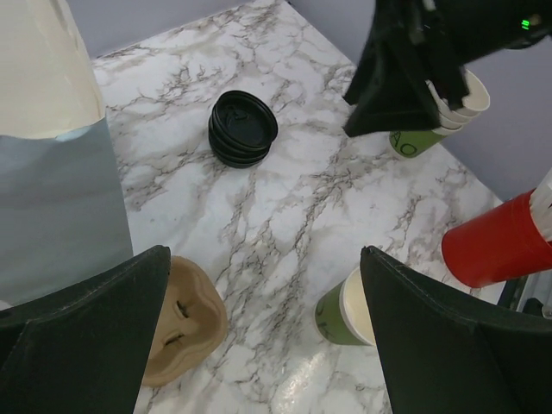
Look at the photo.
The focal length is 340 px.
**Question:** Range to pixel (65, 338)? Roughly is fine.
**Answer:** Roughly 77 millimetres

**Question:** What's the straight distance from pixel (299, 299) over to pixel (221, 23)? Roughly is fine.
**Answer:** Roughly 511 millimetres

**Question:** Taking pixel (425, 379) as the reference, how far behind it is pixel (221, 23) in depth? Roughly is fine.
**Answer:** Roughly 532 millimetres

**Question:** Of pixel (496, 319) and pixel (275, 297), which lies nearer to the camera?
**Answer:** Pixel (496, 319)

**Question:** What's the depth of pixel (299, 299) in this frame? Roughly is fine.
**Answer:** Roughly 441 millimetres

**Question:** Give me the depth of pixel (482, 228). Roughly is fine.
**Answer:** Roughly 493 millimetres

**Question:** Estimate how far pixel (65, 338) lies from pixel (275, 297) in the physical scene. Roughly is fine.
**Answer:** Roughly 367 millimetres

